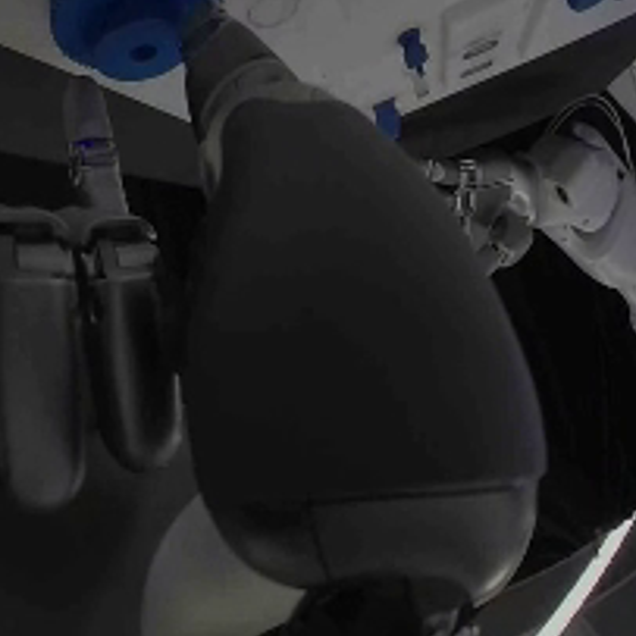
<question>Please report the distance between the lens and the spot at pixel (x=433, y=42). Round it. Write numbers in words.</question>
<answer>Twenty-four centimetres.</answer>
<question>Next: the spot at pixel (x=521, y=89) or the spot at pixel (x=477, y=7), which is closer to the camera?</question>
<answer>The spot at pixel (x=477, y=7).</answer>
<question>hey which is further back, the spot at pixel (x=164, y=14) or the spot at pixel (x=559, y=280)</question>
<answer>The spot at pixel (x=559, y=280).</answer>
